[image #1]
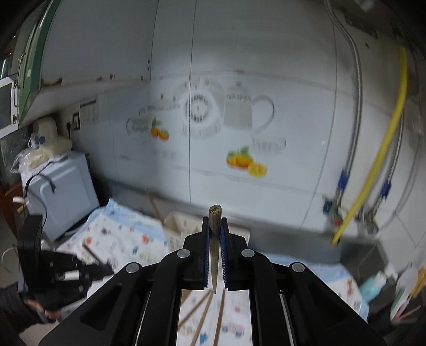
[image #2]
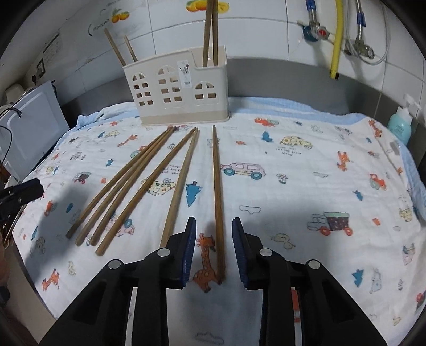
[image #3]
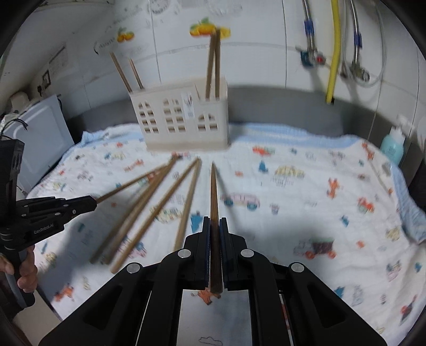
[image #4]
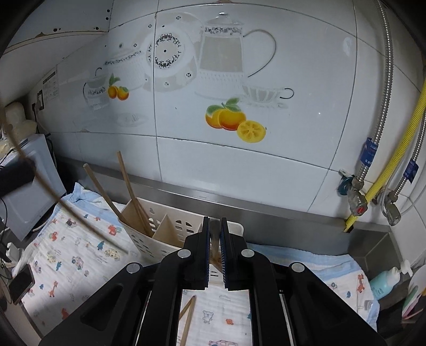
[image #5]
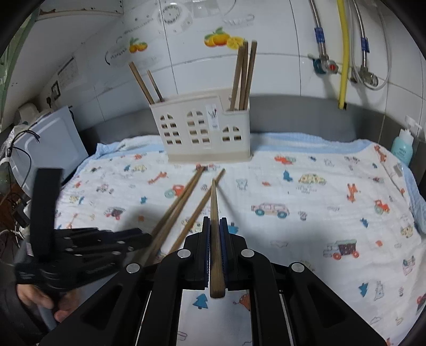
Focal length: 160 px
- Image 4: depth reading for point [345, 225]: 274 mm
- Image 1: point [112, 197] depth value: 601 mm
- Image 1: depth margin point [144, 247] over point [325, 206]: 110 mm
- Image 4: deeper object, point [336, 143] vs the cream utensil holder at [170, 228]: The cream utensil holder at [170, 228]
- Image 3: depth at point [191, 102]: 264 mm
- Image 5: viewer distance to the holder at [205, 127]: 298 mm
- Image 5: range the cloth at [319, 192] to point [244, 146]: 167 mm
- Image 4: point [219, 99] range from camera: 232 mm
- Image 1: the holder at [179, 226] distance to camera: 407 mm
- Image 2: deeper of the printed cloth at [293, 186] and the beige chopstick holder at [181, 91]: The beige chopstick holder
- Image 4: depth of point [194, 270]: 69 mm
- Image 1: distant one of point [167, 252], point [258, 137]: Point [167, 252]
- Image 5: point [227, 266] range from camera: 75 mm
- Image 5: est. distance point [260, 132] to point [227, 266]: 389 mm
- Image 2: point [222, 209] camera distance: 164 mm
